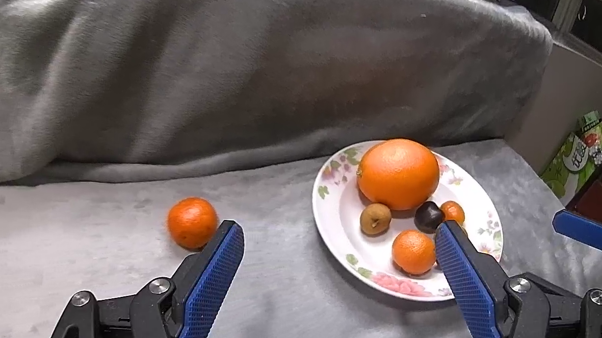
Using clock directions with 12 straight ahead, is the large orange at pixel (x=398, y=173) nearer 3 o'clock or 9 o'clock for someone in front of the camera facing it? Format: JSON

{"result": "9 o'clock"}

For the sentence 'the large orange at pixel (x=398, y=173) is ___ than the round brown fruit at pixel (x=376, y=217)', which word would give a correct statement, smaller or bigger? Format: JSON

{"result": "bigger"}

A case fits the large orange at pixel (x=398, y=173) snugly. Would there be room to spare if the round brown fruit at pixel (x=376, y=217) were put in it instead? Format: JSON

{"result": "yes"}

